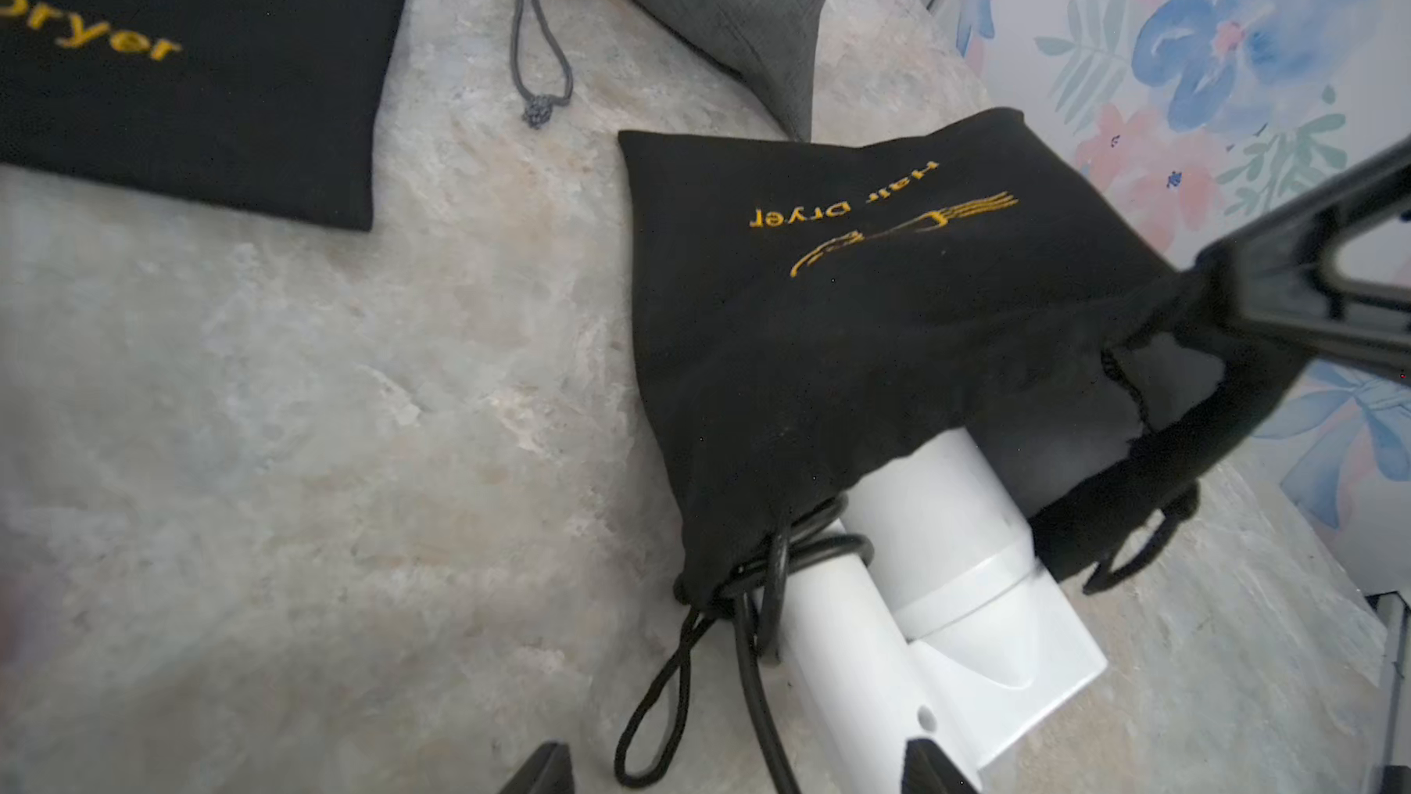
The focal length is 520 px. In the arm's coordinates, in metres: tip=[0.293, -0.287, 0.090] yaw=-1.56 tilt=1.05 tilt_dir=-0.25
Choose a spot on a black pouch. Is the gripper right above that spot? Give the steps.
Black pouch: pixel (200, 94)
Spot straight below the gripper: (637, 771)
Error right in the picture ~ -0.170 m
Error up in the picture ~ 0.185 m
Picture right, in the arm's axes = (cos(yaw), sin(yaw)) = (cos(-1.56), sin(-1.56)) = (0.011, -1.000)
Picture up, in the arm's axes = (-sin(yaw), cos(yaw)) = (1.000, 0.011)
Move = error right * picture right + error up * picture up = -0.170 * (0.011, -1.000) + 0.185 * (1.000, 0.011) = (0.183, 0.172) m
New position = tip + move = (0.293, -0.287) + (0.183, 0.172) = (0.476, -0.115) m
Distance to move = sqrt(0.183**2 + 0.172**2) = 0.251 m
Lined up (within 0.02 m)? 0.251 >= 0.02, so no
